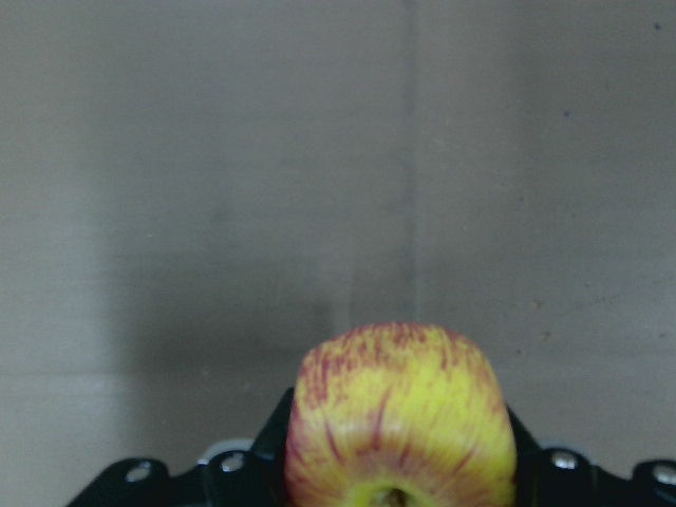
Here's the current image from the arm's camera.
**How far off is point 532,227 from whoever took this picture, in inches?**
7.4 inches

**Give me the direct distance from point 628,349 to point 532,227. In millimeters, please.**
63 millimeters

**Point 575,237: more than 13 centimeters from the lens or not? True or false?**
true

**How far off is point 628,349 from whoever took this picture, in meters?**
0.193 meters

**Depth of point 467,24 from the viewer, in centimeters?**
18.0 centimeters

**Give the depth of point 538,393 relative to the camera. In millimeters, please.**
194 millimeters

